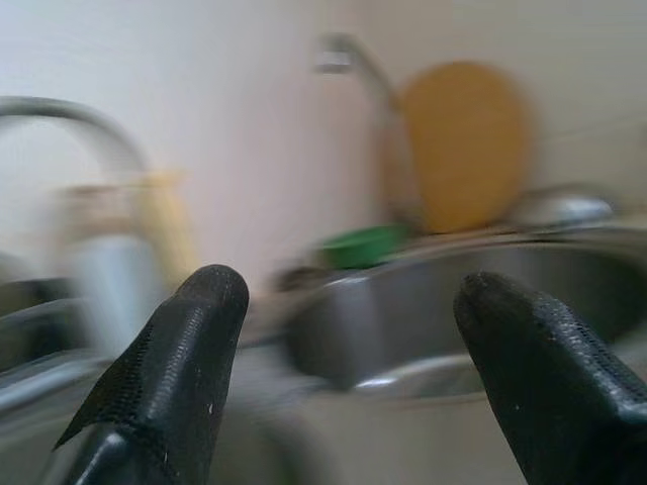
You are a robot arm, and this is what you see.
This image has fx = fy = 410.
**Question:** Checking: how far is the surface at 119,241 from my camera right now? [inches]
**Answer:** Roughly 17.1 in from the viewpoint.

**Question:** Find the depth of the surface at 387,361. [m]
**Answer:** Maybe 0.581 m.

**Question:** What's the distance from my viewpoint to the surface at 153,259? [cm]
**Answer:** Depth: 45.6 cm.

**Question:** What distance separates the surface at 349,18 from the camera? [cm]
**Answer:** It's 81.4 cm away.

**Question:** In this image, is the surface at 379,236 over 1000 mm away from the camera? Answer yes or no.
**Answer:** no

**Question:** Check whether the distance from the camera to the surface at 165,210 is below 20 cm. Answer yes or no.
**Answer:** no

